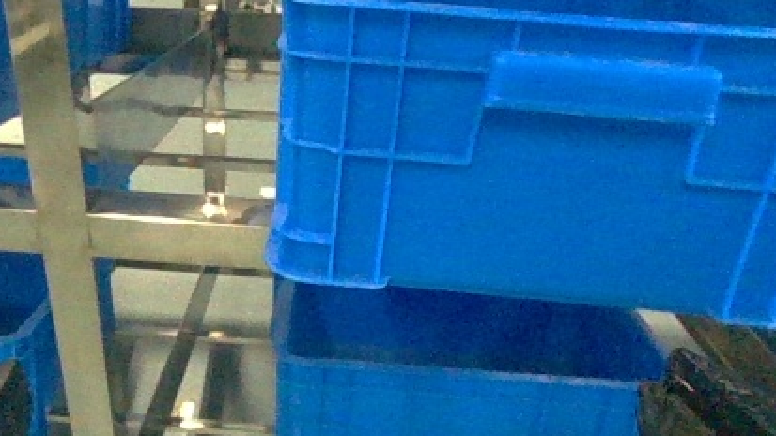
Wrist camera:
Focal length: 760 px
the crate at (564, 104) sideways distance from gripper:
13.3 cm right
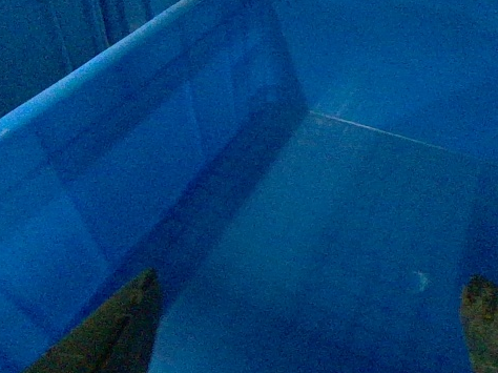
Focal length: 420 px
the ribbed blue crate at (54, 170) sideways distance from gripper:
14.4 cm left
